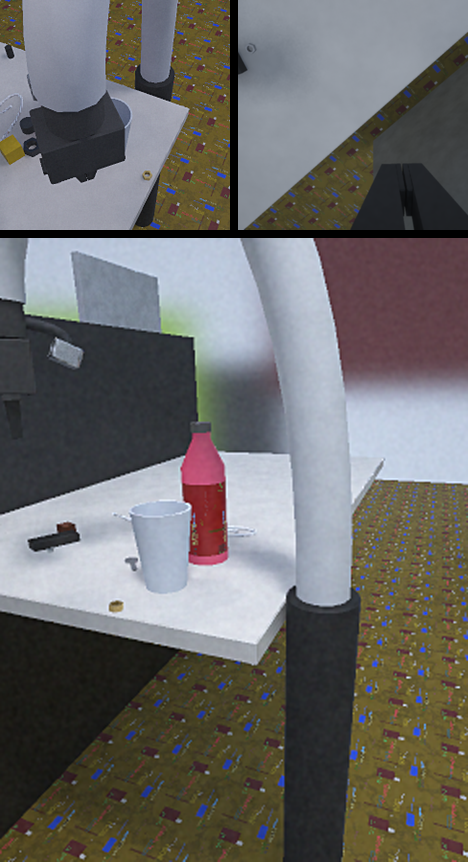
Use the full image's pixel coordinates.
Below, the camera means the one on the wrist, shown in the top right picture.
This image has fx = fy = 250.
the nut vertical displacement from TCP boresight, wrist camera (cm; count down as positive): -1.8
end effector lateral offset to the nut (cm; use signs: + is right): -15.1
forward reach from fingertips to the nut (cm): 20.3
